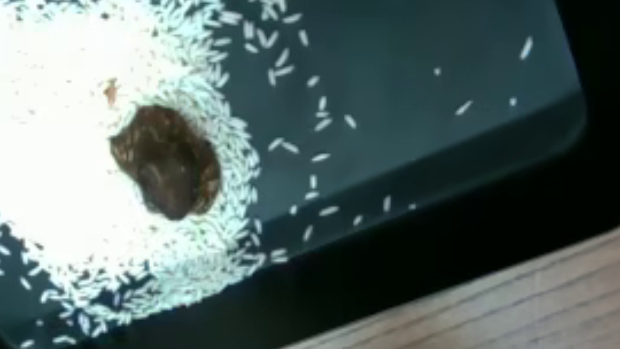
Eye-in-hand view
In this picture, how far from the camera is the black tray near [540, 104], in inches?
about 10.6 inches

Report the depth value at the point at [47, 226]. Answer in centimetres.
about 28.0 centimetres

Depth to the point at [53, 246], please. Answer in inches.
about 11.2 inches

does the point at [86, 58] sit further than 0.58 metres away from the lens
no

